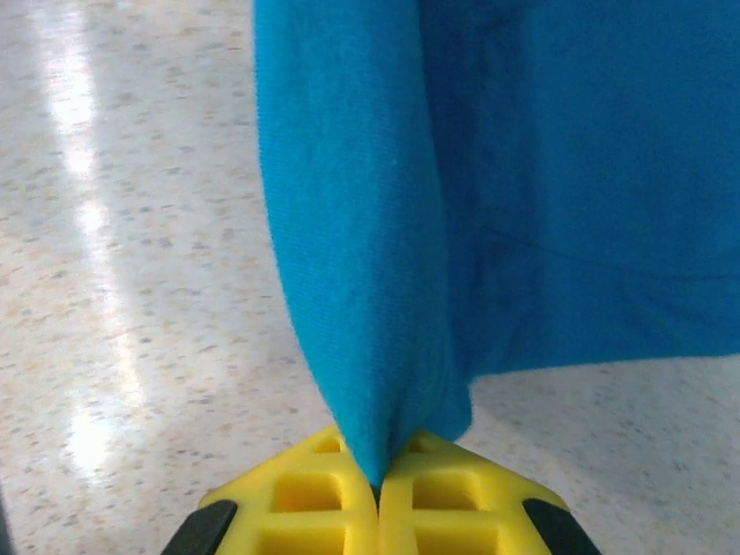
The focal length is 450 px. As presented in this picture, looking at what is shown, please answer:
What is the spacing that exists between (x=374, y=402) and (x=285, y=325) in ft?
0.519

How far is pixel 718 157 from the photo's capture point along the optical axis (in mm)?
237

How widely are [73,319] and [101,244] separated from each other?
3.8 centimetres

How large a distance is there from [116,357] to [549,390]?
22.2 centimetres

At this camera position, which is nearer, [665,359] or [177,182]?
[177,182]

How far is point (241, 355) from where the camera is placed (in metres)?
0.222

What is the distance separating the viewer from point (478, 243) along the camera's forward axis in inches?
8.97

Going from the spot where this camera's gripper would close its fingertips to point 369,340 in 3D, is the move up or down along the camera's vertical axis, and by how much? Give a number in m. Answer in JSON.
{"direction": "up", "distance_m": 0.025}

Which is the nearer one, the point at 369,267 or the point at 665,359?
the point at 369,267

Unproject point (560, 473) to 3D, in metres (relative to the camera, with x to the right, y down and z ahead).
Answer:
(0.105, 0.107, 0.250)

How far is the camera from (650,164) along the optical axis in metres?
0.233

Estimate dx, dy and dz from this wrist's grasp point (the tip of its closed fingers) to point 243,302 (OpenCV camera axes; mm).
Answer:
(-64, -25, 127)

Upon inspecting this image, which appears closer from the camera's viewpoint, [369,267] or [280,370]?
[369,267]

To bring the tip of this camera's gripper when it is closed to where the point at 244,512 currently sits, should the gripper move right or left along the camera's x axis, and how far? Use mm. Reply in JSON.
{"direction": "left", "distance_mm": 19}

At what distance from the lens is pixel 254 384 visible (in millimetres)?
224

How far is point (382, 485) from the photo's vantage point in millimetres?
67

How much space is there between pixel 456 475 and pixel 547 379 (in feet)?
0.632

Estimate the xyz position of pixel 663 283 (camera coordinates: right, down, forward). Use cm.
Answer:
(15.7, 0.1, 24.2)

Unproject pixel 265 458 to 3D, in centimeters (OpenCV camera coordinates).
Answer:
(-5.4, 8.9, 22.8)

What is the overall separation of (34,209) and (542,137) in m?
0.243

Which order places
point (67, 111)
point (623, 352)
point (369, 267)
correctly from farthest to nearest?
point (623, 352) > point (67, 111) > point (369, 267)

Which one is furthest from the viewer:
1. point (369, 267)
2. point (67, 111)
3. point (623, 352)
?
point (623, 352)

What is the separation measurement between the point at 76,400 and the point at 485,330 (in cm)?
20.2

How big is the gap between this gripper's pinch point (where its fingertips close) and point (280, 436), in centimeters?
15.0

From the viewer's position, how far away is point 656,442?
0.256m

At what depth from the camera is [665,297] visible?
24.3cm

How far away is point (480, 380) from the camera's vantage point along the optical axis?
23.9cm
